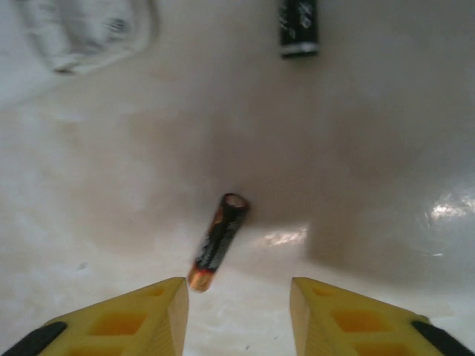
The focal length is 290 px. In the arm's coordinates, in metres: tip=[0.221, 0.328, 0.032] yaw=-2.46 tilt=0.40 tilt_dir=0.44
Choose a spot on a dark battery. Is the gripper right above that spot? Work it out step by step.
Dark battery: at (297, 14)
Where the gripper would land: (258, 258)
Offset right in the picture: about 0.011 m
Offset up in the picture: about 0.080 m
Picture right, in the arm's axes = (cos(yaw), sin(yaw)) = (cos(-2.46), sin(-2.46)) = (-0.777, -0.630)
Picture up, in the arm's axes = (-sin(yaw), cos(yaw)) = (0.630, -0.777)
Move = offset right * picture right + offset up * picture up = 0.011 * (-0.777, -0.630) + 0.080 * (0.630, -0.777) = (0.042, -0.069) m
Target = tip + move = (0.221, 0.328) + (0.042, -0.069) = (0.263, 0.259) m
Length of the move = sqrt(0.042^2 + (-0.069)^2) = 0.081 m
Lined up (within 0.02 m)? 0.081 >= 0.02, so no
